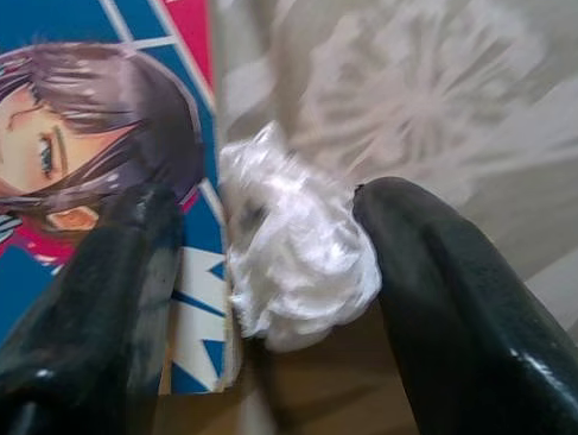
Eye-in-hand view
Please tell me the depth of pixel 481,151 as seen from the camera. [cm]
11.3
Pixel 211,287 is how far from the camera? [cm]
9.5
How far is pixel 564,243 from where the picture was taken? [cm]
11.0
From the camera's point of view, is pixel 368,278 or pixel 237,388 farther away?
pixel 237,388
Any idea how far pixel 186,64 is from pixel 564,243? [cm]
9.3
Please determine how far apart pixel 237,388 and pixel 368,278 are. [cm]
4.6
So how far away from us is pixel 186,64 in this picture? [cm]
10.4
